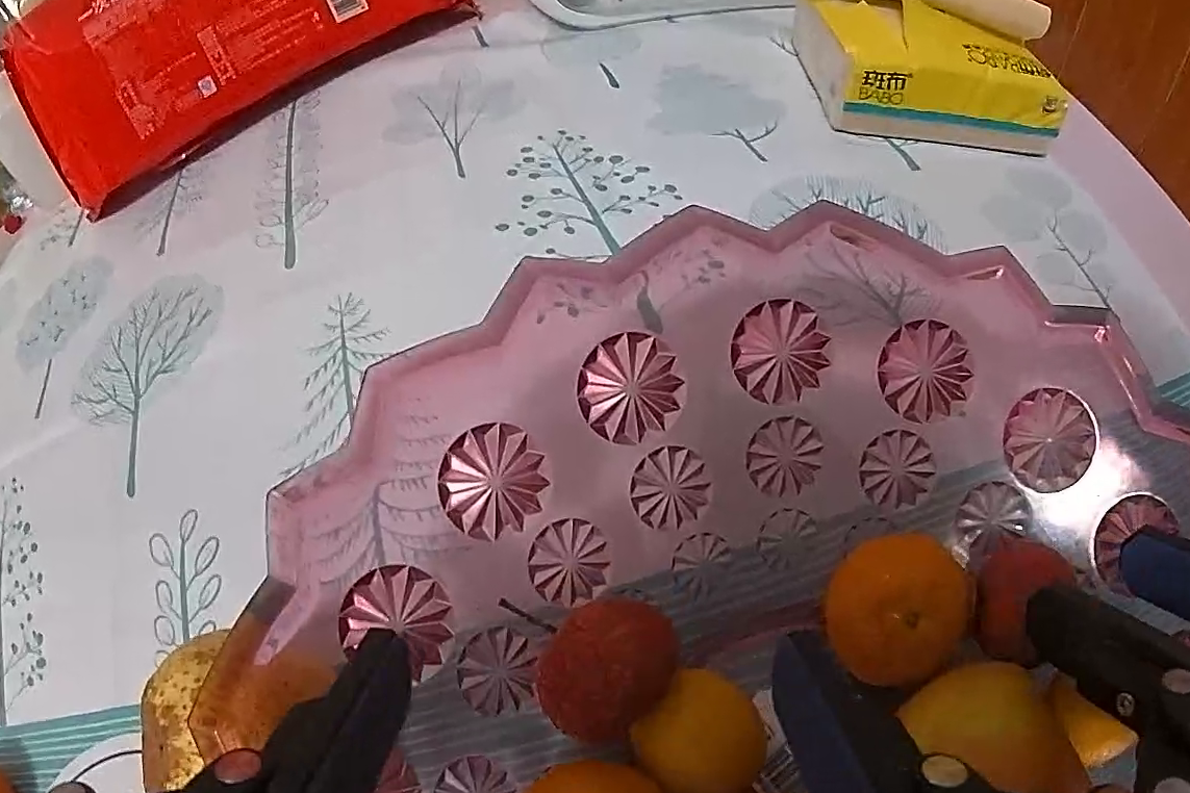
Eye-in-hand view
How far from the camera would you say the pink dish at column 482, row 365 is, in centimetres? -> 15.1 centimetres
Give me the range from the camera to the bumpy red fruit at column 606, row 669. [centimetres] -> 14.0 centimetres
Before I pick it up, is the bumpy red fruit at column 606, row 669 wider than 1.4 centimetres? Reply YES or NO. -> YES
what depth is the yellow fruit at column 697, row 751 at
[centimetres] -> 13.5 centimetres
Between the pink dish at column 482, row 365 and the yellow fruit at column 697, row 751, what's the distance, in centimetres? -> 10.4 centimetres
